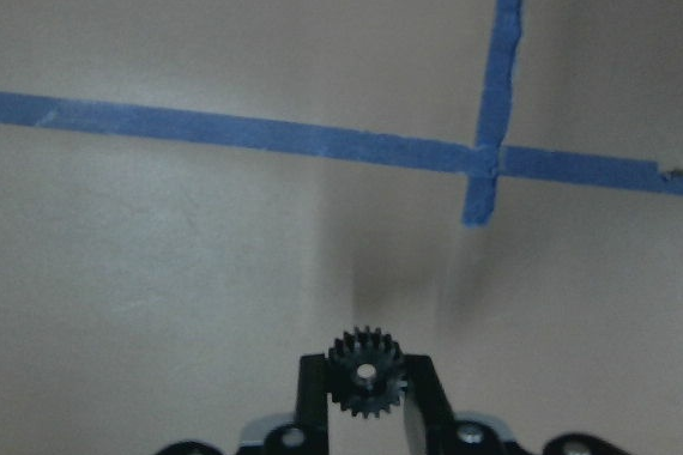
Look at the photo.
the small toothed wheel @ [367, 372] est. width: 19 millimeters
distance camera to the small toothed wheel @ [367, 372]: 146 millimeters
